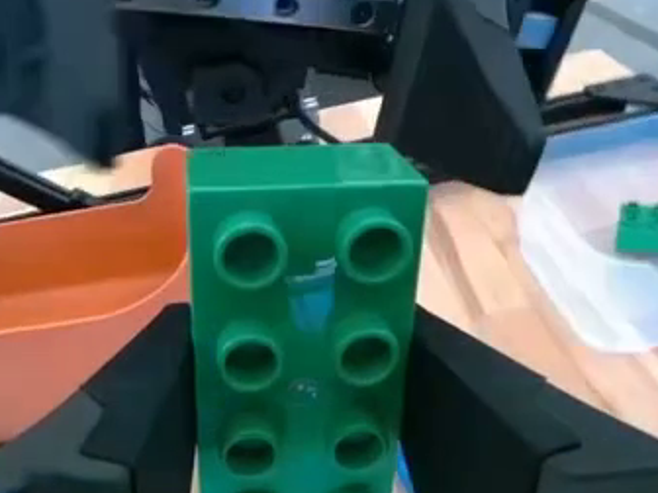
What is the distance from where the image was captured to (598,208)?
51.9 cm

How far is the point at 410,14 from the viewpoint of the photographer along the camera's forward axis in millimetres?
155

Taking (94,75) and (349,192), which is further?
(94,75)

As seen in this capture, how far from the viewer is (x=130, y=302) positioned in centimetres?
49.0

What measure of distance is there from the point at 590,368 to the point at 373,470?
13.68 inches

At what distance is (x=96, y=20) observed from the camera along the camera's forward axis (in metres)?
0.112

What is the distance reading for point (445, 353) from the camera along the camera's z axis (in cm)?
8.7

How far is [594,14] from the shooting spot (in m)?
2.789

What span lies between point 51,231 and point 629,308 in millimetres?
402

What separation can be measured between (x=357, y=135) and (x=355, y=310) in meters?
0.574

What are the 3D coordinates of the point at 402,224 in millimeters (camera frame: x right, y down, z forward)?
(9, -3, 83)

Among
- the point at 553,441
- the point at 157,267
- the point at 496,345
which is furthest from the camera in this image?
the point at 157,267

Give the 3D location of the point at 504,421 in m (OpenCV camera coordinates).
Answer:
(0.018, 0.018, 0.070)

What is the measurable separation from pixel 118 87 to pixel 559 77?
0.653 m

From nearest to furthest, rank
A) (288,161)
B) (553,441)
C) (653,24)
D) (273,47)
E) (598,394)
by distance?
(553,441), (288,161), (273,47), (598,394), (653,24)

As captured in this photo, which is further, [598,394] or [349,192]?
[598,394]

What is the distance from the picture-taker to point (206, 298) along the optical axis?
83 mm

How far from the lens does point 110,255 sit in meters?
0.489

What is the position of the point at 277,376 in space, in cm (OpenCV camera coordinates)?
(-0.8, 1.8, 8.9)

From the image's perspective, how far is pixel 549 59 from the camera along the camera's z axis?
17.2cm

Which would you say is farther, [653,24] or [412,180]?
[653,24]

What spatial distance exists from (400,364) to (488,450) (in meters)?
0.022

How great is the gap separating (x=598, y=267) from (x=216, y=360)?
13.49 inches
